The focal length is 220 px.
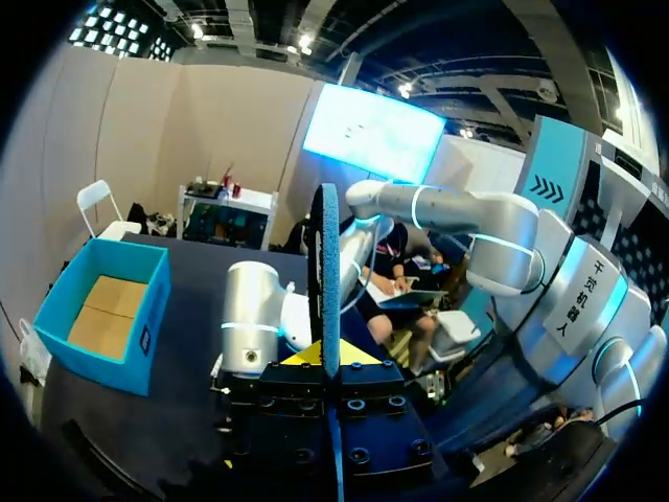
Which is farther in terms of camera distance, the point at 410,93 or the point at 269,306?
the point at 410,93

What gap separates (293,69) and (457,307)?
27.583 feet

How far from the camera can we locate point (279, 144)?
1.846 meters

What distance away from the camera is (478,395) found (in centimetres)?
53.6

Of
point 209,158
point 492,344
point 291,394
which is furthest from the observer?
point 209,158

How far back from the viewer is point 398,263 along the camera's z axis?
1.562 meters

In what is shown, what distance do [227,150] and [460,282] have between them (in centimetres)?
312.4

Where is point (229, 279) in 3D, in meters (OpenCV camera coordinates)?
(-0.177, 0.041, 0.350)

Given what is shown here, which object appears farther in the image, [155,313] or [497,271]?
[155,313]

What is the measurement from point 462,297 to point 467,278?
229.0cm

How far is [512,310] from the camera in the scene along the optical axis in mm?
453

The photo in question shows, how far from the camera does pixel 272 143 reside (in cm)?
182.9

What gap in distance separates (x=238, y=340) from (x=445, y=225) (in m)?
0.427

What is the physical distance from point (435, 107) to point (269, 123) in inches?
319.76

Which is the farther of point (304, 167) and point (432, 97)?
point (432, 97)

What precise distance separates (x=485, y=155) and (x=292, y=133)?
2367 millimetres

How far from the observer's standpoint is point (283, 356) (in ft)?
1.696

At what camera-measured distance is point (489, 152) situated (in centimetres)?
207.2

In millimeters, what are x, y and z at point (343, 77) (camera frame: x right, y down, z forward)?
(376, -6134, 5794)

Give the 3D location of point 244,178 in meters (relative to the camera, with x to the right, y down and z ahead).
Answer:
(-0.858, -0.755, 1.935)

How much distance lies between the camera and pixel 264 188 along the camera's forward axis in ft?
6.613

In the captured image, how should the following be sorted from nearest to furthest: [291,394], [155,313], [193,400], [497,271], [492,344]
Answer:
[291,394] < [497,271] < [193,400] < [155,313] < [492,344]

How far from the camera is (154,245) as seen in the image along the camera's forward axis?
666mm
